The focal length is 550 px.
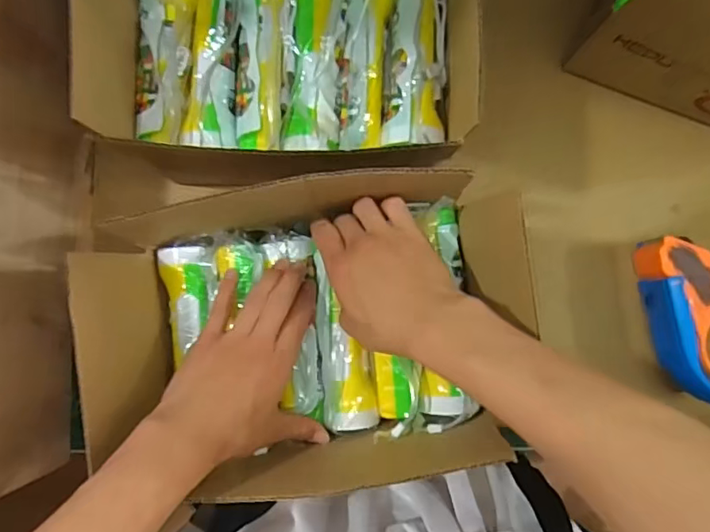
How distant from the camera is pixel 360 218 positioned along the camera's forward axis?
0.430 m

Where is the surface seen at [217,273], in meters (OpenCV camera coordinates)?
(-0.116, 0.006, 0.457)

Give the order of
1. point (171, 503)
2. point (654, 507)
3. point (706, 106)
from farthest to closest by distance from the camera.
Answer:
point (706, 106) → point (171, 503) → point (654, 507)

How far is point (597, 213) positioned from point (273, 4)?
1.205 feet

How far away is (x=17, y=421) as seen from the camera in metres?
0.495

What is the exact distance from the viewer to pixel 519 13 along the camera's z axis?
0.552 meters

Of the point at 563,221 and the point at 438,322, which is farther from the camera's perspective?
the point at 563,221

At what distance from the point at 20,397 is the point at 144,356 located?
6.41 inches

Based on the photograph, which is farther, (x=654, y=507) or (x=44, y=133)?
(x=44, y=133)

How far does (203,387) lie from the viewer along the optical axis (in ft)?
1.242

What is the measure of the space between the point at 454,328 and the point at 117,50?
0.343 metres

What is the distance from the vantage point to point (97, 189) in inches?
23.14

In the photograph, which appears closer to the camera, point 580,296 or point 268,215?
point 268,215

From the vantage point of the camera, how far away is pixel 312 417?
0.456 meters

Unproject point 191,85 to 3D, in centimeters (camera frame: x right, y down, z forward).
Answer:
(-14.1, -15.5, 47.2)

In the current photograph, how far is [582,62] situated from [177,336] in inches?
18.33

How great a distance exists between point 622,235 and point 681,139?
109mm

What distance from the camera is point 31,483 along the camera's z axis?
1.633 ft

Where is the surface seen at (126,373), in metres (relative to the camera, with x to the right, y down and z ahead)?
(-0.176, 0.083, 0.415)

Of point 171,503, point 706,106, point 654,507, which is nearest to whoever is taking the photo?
point 654,507

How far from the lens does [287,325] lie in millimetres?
425

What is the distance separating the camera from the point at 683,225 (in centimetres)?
57.2

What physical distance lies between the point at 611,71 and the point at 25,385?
0.642 m
